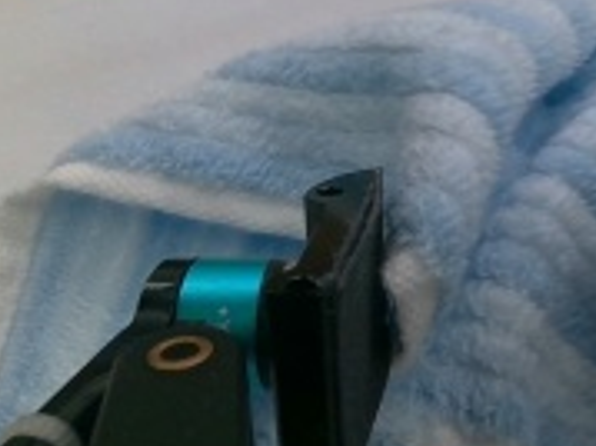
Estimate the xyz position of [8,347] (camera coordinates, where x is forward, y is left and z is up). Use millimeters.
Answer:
(118, 41, -18)

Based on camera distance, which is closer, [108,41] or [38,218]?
[38,218]

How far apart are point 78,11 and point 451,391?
0.626ft

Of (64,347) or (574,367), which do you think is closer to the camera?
(574,367)

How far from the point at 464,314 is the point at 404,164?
2.2cm

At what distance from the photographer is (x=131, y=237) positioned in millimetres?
119

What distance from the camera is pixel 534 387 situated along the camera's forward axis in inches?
3.98

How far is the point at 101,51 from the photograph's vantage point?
0.227 metres

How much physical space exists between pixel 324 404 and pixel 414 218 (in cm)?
2.9

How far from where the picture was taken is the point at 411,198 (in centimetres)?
9.5

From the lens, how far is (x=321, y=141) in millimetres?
105

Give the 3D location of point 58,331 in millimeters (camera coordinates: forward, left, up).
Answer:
(117, 34, -16)

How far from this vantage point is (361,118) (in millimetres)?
103

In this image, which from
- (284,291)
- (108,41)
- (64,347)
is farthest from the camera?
(108,41)

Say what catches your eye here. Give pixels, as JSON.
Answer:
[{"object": "towel", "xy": [584, 178]}]

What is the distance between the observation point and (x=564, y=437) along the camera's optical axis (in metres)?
0.112

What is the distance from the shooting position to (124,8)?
0.795ft
